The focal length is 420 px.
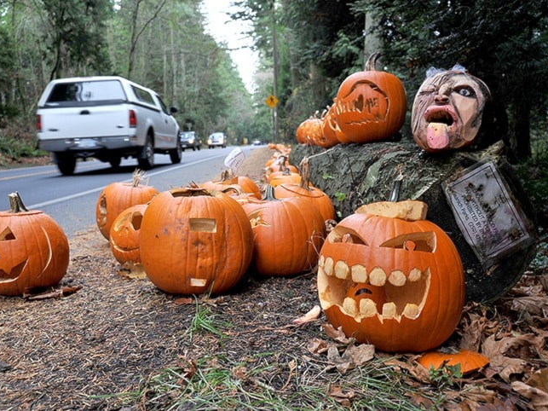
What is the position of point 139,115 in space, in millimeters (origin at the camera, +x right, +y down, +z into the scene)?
(-3452, -2305, 10634)

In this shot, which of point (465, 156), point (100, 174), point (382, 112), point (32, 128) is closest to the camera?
point (465, 156)

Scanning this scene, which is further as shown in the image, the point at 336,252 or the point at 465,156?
the point at 465,156

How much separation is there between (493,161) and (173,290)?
2091mm

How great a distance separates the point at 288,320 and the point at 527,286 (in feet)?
6.23

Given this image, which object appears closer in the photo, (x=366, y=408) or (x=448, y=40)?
(x=366, y=408)

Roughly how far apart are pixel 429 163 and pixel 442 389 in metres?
1.56

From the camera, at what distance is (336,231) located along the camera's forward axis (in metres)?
2.17

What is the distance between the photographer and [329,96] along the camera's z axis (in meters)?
12.7

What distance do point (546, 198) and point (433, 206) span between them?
3.24 meters

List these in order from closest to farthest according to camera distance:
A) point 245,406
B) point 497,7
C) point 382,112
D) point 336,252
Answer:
point 245,406 < point 336,252 < point 497,7 < point 382,112

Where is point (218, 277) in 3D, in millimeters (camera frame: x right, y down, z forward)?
(-350, 455, 2626)

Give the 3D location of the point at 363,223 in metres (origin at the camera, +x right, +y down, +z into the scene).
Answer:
(0.45, 0.09, 2.07)

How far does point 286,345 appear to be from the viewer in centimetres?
199

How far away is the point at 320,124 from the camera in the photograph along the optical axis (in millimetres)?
7570

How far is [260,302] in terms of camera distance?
2.59 m

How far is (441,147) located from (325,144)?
12.7ft

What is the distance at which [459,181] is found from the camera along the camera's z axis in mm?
2475

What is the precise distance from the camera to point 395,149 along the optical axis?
11.2 feet

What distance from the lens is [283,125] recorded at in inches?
987

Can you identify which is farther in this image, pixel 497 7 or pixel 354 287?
pixel 497 7

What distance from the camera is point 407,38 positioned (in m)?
5.11

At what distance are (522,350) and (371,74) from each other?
9.90 feet
